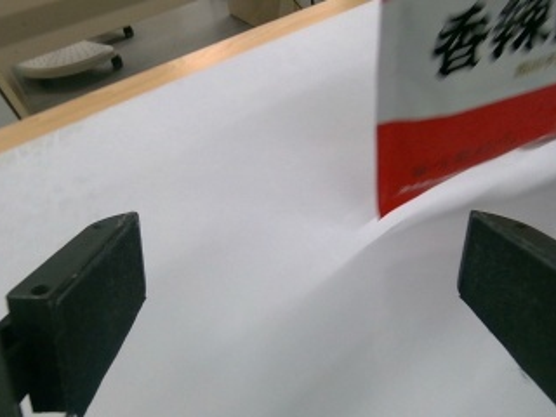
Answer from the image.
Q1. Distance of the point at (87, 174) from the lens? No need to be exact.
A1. About 30 cm.

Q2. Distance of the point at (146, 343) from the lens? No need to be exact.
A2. About 20 cm.

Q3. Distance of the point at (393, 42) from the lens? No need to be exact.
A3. About 15 cm.

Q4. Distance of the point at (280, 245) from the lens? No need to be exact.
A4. About 24 cm.

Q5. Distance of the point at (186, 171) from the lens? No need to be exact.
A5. About 30 cm.

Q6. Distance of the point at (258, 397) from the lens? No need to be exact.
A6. About 18 cm.

